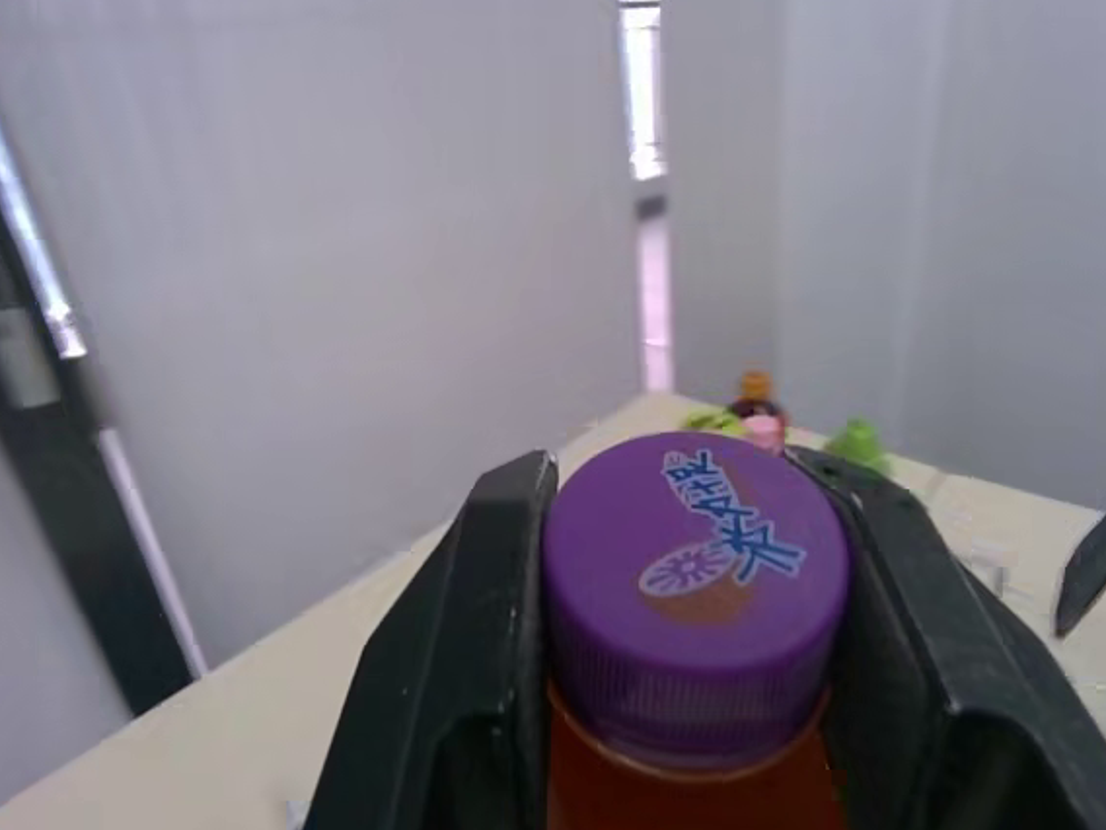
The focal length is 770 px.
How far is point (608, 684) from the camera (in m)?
0.069
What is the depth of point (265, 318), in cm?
75.7
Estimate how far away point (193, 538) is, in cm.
75.2
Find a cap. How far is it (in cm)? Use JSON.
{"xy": [696, 565], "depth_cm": 7.3}
